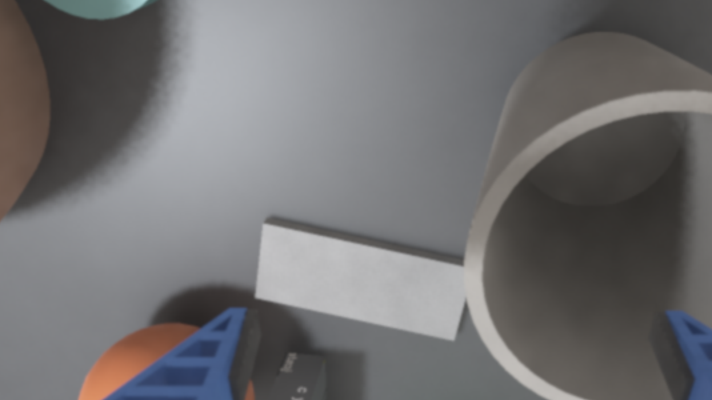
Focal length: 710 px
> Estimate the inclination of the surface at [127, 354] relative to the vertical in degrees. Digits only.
12
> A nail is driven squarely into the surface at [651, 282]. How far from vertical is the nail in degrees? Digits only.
84
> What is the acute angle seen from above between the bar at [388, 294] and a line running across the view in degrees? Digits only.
9
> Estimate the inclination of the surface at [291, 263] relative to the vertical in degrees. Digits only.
90
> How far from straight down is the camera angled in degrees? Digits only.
27
